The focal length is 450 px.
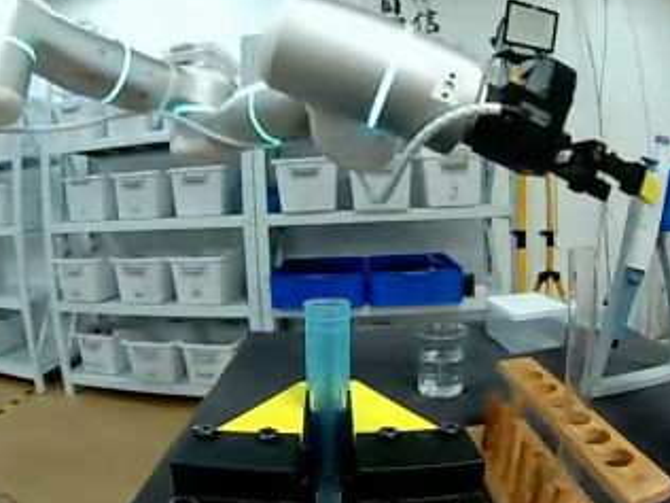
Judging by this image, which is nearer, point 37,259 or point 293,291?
point 293,291

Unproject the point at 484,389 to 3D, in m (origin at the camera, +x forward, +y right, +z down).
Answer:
(0.535, 0.191, 0.179)

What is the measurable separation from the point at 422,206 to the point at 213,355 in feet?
3.919

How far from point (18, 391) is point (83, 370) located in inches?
19.10

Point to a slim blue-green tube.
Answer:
(325, 357)

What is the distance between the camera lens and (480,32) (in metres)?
2.347

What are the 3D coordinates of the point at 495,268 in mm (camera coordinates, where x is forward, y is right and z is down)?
(2376, 886, 101)

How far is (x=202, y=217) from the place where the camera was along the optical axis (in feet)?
6.617

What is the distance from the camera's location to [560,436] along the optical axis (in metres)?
0.263

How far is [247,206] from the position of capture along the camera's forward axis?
1.980 meters

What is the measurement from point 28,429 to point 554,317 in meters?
2.224

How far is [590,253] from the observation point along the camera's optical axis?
0.830ft

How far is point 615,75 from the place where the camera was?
2.329m

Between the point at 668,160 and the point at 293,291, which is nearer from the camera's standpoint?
the point at 668,160

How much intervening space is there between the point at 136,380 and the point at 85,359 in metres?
0.367

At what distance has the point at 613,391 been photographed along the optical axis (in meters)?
0.452

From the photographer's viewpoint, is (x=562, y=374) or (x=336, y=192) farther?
(x=336, y=192)

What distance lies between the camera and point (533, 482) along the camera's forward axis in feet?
0.894
